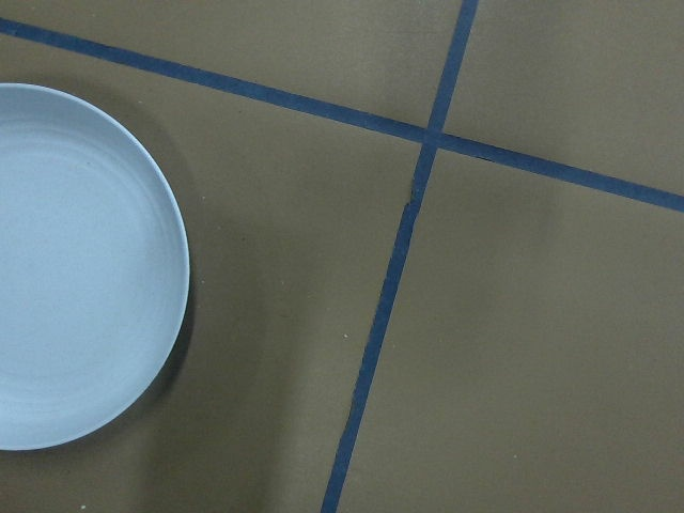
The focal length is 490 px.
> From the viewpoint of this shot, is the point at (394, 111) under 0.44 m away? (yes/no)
yes
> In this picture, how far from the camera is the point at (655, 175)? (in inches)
about 12.6 in
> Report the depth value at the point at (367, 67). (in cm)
about 32.2 cm
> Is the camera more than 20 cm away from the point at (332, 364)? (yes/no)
yes
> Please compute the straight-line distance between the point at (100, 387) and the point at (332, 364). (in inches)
about 5.9 in
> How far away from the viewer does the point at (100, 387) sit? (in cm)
about 32.0 cm
